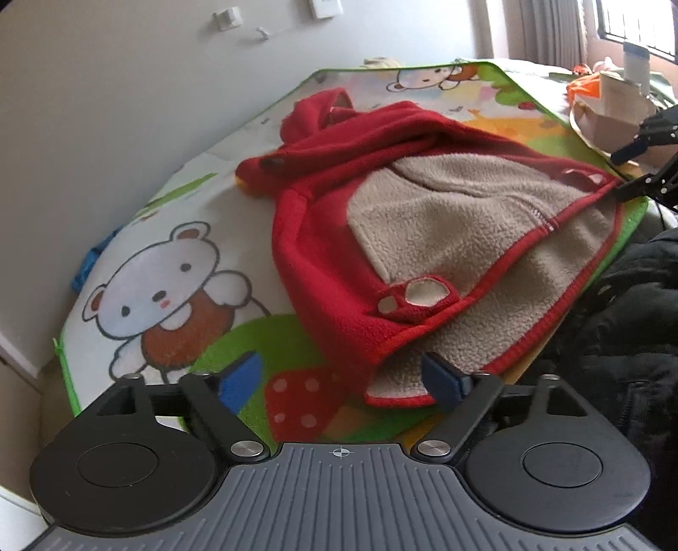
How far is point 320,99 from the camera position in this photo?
0.531m

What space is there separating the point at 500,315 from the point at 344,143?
0.918 feet

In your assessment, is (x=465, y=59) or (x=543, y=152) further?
(x=465, y=59)

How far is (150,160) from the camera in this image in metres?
0.944

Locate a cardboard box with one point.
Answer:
(615,110)

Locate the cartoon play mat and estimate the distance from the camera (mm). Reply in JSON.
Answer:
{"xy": [170, 297], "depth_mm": 310}

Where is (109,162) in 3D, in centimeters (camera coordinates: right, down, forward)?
(-82.1, -42.1, 85.1)

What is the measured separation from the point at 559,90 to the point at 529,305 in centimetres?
95.6

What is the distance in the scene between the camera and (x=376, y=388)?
0.182 metres

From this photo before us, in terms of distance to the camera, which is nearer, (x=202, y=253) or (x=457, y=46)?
(x=202, y=253)

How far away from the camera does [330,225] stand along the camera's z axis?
0.302m

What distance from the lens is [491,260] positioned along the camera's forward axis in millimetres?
205

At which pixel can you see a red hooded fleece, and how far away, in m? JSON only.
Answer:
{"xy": [322, 237], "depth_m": 0.294}

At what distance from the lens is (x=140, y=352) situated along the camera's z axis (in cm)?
26.2

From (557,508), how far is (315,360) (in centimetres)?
19.2

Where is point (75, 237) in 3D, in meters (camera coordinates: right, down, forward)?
(-1.000, -0.163, 0.878)

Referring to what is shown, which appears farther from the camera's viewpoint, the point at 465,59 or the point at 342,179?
the point at 465,59

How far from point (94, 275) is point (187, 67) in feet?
2.870

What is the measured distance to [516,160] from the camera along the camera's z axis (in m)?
0.324

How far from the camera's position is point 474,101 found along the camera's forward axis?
573 millimetres
